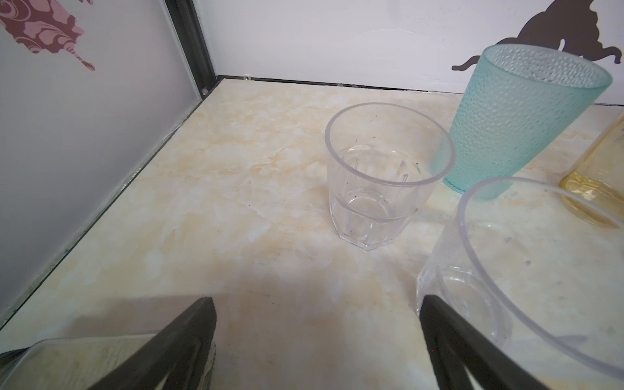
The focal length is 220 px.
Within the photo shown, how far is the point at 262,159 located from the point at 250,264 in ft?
0.403

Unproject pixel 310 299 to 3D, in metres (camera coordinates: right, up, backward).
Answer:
(-0.004, -0.081, -0.165)

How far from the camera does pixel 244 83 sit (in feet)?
1.274

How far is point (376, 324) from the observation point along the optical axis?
0.155m

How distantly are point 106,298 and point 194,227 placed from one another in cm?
7.3

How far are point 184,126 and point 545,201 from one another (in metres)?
0.375

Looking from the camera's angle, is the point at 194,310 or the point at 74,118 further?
the point at 74,118

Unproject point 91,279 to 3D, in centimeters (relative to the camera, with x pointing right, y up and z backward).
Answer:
(-17.9, -7.0, -17.3)

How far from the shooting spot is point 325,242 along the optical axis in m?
0.195

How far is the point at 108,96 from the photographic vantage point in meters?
0.273

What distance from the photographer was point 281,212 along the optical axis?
0.215 metres

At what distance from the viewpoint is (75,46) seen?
0.236 metres

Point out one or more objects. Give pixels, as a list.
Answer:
- clear tumbler (527, 270)

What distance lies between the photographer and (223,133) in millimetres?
297

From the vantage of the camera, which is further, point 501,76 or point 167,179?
point 167,179

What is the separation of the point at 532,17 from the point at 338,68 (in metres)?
0.302

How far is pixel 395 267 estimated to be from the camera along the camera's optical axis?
0.181m

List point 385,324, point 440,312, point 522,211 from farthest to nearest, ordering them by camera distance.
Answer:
1. point 385,324
2. point 522,211
3. point 440,312
